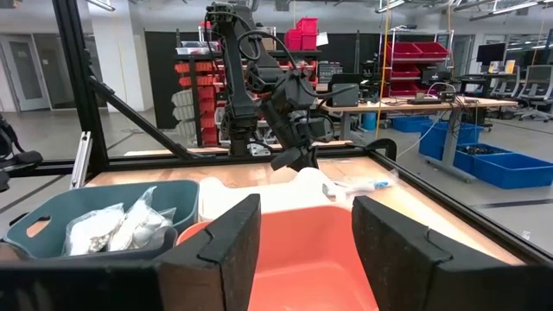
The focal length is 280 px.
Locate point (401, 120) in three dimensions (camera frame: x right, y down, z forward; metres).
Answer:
(1.633, -0.477, 3.663)

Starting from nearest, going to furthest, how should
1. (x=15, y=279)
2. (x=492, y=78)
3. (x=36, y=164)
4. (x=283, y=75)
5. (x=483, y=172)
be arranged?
(x=15, y=279), (x=283, y=75), (x=36, y=164), (x=483, y=172), (x=492, y=78)

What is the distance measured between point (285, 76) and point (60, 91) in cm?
554.6

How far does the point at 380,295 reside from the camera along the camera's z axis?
0.082 metres

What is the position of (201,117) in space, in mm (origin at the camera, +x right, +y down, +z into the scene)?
(-704, -362, 2607)

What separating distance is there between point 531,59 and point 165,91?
17.889 ft

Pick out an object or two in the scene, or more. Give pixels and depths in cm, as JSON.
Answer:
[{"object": "orange tray", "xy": [313, 250], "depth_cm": 38.4}]

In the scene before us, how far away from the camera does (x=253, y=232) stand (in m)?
0.089

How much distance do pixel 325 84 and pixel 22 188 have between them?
2.316 meters

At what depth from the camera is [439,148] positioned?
302.5cm

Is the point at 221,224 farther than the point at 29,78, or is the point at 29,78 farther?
the point at 29,78

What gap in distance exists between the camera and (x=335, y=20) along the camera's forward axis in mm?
4366

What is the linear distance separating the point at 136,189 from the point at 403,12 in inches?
208.02

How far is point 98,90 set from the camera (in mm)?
678

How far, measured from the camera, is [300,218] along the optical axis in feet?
1.199

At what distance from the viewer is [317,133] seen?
1.837 feet

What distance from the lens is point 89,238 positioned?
342mm
